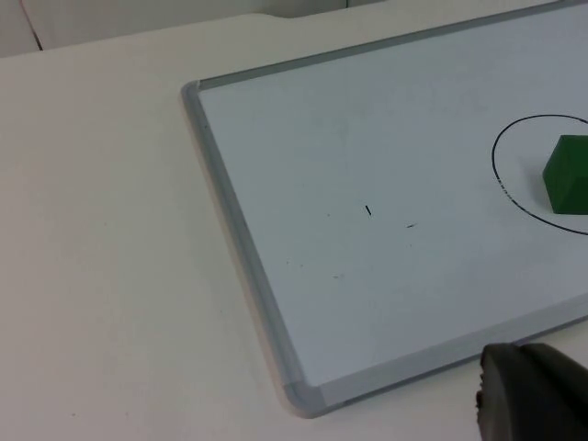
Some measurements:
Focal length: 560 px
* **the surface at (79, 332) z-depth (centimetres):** 42.5
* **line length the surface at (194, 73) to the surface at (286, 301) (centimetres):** 32.3
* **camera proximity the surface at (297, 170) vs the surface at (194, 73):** surface at (297, 170)
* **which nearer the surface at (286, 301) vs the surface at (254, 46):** surface at (286, 301)
